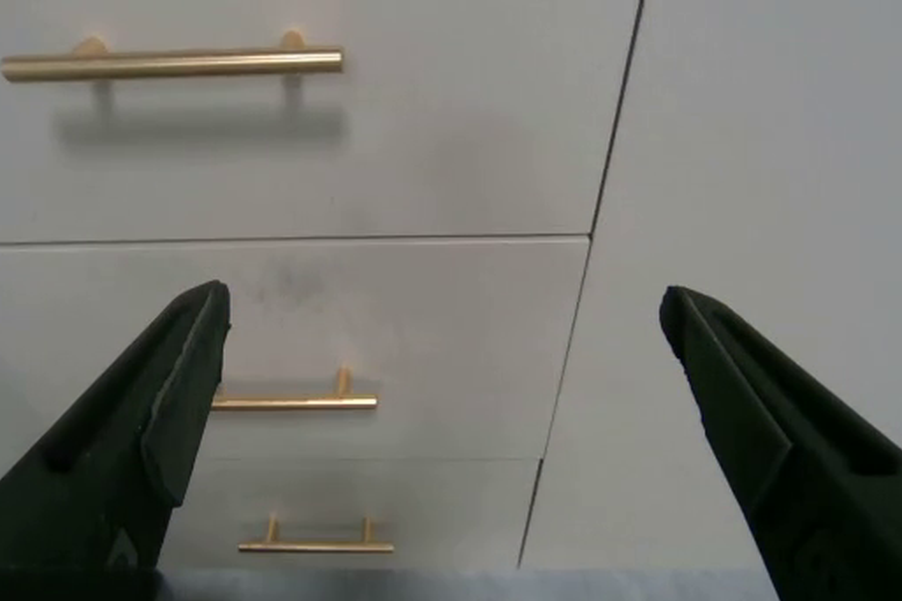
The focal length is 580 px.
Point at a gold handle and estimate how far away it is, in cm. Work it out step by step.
Location: (87, 64)
Edge pixels: (2, 61), (341, 51)
Span in the image = sqrt((341 - 2)^2 + (61 - 51)^2) = 339 px
Real span: about 13.9 cm
Depth = focal length * real span / span in the image = 580 * 13.9 / 339 = 23.8 cm
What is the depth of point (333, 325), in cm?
36.8
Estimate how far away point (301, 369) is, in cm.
39.9
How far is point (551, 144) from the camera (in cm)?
27.6
